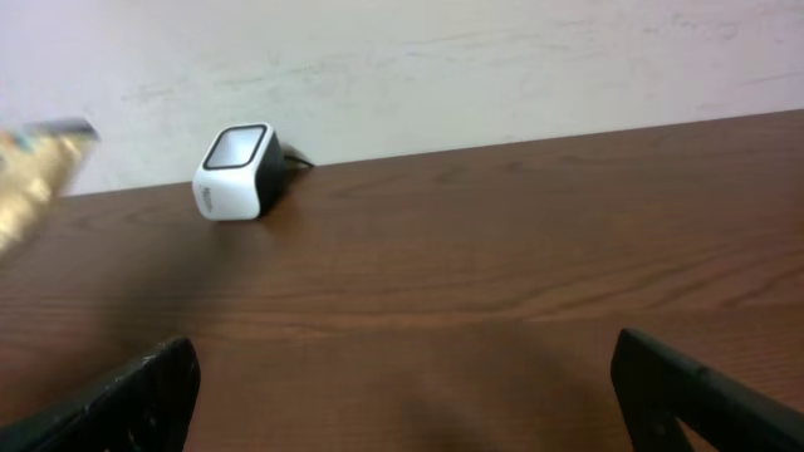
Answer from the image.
Find: distance between gripper tips and the yellow snack packet.
[A] 164 millimetres [B] 284 millimetres [C] 492 millimetres [D] 852 millimetres

B

